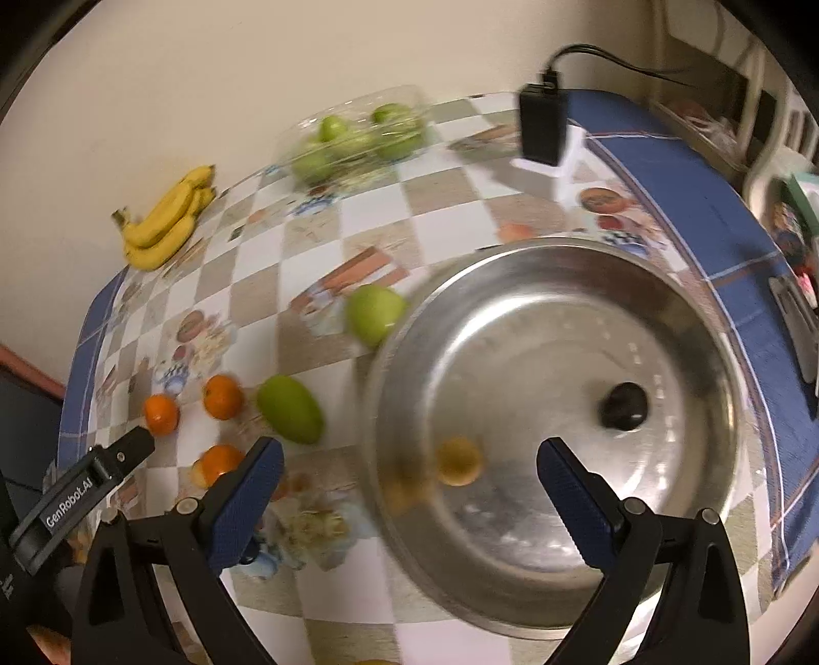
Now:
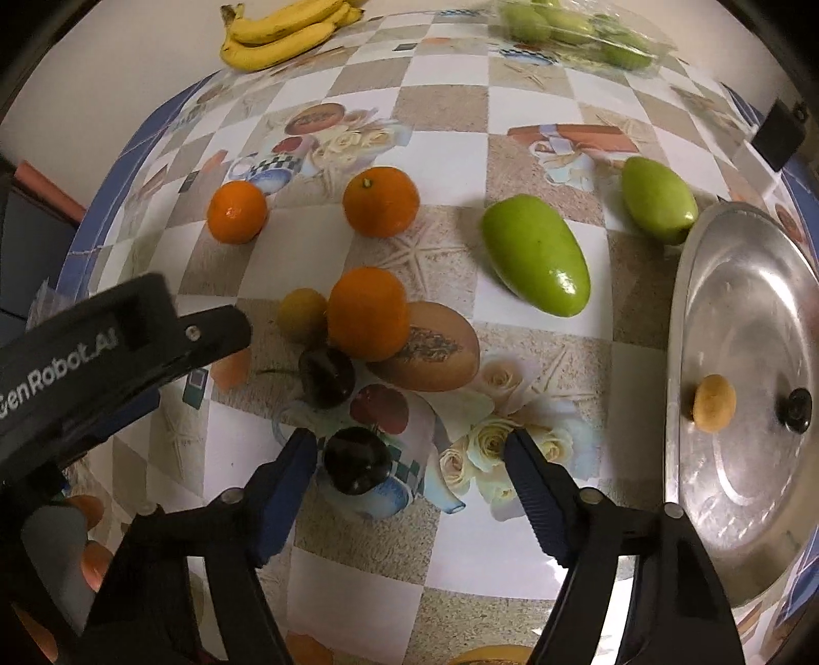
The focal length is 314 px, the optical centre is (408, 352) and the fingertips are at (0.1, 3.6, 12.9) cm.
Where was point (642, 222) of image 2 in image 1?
[367, 342]
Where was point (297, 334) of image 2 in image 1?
[201, 485]
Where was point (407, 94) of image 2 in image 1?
[235, 291]
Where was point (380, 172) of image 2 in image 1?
[212, 382]
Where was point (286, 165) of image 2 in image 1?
[181, 371]
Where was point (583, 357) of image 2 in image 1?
[343, 461]
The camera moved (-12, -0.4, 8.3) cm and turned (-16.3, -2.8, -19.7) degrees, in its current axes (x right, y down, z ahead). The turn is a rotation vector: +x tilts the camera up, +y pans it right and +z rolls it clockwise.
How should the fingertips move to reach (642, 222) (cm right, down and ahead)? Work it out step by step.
Match in image 1: (367, 342)
Lens distortion: too large to triangulate
Depth by eye ~ 11.3 cm
Right of the camera ~ 11.5 cm
Down from the camera ~ -6.4 cm
Offset = (right, down, depth) - fingertips = (11.5, -6.4, 11.3) - (0.1, 3.6, 12.9) = (11.4, -10.0, -1.6) cm
Between the fingers? no
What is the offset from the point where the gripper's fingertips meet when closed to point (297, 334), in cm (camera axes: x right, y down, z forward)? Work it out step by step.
Match in image 1: (201, 485)
Lens distortion: too large to triangulate
Depth by eye ~ 13.1 cm
Right of the camera ~ -4.9 cm
Down from the camera ~ -0.8 cm
Offset = (right, down, depth) - fingertips = (-4.9, -0.8, 13.1) - (0.1, 3.6, 12.9) = (-5.0, -4.4, 0.2) cm
Between the fingers? no
